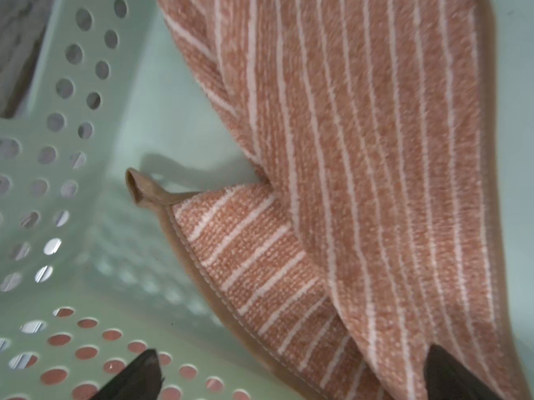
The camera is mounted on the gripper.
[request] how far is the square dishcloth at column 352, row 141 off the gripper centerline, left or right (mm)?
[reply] Right 30 millimetres
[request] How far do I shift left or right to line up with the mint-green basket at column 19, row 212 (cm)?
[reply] Left 12.8 centimetres
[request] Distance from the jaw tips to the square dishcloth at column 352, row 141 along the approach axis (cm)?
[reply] 7.6 centimetres
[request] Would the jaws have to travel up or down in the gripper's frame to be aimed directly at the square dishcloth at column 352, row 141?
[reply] Up
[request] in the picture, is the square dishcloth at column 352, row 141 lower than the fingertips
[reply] No
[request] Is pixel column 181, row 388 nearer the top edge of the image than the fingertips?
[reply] No
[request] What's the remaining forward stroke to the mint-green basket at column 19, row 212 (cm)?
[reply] 4.7 centimetres
